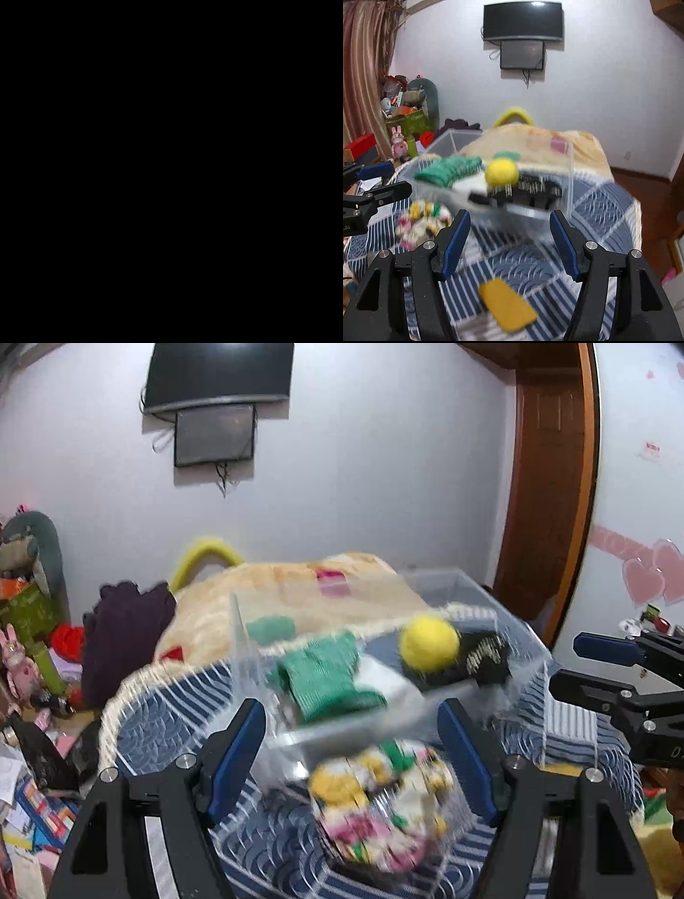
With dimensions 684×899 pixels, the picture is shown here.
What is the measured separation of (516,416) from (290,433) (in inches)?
69.77

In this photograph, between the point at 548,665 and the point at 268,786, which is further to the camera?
the point at 548,665

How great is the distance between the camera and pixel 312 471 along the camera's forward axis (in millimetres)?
1410

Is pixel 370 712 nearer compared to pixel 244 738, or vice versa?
pixel 244 738

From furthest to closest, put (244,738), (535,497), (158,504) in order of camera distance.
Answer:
(535,497) → (158,504) → (244,738)

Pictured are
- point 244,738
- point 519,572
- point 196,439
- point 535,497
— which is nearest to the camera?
point 244,738

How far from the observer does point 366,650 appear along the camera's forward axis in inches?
12.17

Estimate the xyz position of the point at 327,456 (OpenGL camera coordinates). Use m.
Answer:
(-0.087, 0.887, -1.400)

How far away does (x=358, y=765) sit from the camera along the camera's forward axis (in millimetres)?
156

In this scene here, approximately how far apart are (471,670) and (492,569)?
95.26 inches

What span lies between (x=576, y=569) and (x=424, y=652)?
1.318 m

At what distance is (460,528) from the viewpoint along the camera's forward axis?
1.973 m

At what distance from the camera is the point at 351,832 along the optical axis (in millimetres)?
124

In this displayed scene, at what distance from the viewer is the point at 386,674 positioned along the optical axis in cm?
23.7

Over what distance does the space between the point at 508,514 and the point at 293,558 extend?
5.590ft

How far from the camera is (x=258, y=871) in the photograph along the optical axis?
0.134 meters

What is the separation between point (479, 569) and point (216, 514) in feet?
6.701

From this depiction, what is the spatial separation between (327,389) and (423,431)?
667 mm

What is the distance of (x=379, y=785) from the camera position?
150mm

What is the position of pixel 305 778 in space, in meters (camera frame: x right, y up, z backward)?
(-0.028, -0.115, -0.192)

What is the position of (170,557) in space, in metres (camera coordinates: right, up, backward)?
(-0.904, 0.332, -1.319)

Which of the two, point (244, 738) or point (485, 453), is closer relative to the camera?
point (244, 738)

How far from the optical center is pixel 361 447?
1.436 metres
